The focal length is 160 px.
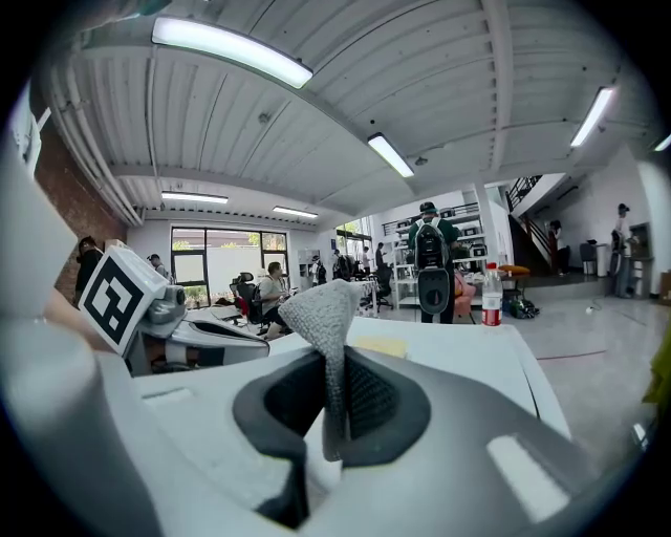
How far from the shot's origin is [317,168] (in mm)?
2667

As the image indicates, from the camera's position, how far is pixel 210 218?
3539 mm

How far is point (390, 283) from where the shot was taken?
160.31 inches

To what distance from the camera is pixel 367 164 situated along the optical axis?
2.64 meters

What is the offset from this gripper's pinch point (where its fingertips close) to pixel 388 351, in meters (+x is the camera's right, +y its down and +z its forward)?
(0.136, 0.157, 0.246)

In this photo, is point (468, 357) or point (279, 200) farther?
point (279, 200)

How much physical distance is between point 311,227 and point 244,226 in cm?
240.8

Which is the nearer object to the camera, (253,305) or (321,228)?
(253,305)

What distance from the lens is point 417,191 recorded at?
365.5cm

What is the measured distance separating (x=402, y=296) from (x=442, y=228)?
286.0cm

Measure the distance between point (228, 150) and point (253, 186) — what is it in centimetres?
94.3

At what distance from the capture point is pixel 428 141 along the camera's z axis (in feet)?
6.43

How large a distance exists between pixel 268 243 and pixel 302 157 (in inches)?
137.46

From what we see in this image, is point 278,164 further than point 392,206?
No

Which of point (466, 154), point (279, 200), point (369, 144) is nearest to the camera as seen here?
point (369, 144)

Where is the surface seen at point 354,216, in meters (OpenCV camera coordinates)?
(0.599, -1.623, 4.912)

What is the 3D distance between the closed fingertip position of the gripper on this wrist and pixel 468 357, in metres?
0.46

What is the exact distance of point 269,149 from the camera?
2.00 meters

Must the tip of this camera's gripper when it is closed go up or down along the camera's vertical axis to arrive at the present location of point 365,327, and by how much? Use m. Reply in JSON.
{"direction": "down", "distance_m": 0.224}

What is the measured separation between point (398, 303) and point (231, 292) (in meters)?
4.69

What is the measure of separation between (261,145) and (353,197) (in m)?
2.67

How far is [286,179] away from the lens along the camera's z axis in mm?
2926

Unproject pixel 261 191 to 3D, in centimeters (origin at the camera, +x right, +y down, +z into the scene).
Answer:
(-151.3, -153.6, 285.0)

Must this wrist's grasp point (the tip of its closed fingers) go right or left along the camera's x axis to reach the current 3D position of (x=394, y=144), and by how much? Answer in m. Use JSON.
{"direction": "right", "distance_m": 0.960}

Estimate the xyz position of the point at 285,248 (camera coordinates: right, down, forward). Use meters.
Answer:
(-1.845, -0.696, 5.589)

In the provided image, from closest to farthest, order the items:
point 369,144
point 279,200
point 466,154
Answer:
1. point 369,144
2. point 466,154
3. point 279,200

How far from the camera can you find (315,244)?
237.80 inches
